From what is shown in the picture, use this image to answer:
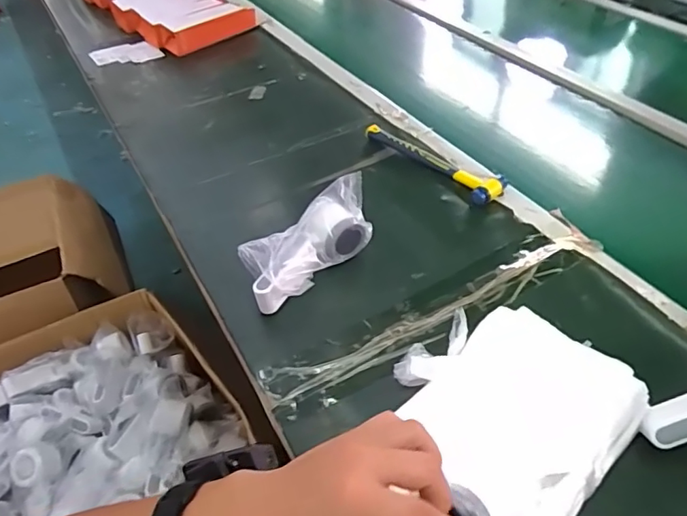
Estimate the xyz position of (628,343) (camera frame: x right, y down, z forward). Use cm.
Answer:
(28.7, 8.6, 53.4)

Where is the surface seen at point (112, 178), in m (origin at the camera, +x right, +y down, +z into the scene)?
(-0.888, -0.305, 2.044)

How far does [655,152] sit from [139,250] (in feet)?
5.71

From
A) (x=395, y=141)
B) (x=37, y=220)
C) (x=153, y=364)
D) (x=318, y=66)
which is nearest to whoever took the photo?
(x=395, y=141)

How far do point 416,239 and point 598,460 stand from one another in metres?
0.34

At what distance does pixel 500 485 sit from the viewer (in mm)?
419

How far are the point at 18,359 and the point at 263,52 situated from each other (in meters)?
0.78

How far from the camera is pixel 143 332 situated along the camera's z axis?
103.2 cm

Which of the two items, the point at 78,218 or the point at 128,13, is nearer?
the point at 128,13

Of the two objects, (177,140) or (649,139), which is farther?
(649,139)

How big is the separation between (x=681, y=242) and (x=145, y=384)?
1.58 m

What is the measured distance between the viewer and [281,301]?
60.3cm

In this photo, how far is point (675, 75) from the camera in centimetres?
147.3

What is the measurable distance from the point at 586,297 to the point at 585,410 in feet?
0.52

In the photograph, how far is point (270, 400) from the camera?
0.53 meters

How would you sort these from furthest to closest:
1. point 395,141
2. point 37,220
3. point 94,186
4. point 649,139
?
1. point 94,186
2. point 649,139
3. point 37,220
4. point 395,141

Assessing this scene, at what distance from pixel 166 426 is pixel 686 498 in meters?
0.72

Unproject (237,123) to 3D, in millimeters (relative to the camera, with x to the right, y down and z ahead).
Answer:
(-184, -233, 924)

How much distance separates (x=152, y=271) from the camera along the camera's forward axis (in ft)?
5.81

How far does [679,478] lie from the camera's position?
0.46 meters

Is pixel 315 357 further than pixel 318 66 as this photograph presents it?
No

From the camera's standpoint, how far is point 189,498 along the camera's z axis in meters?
0.34

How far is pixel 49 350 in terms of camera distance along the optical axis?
1.03 meters
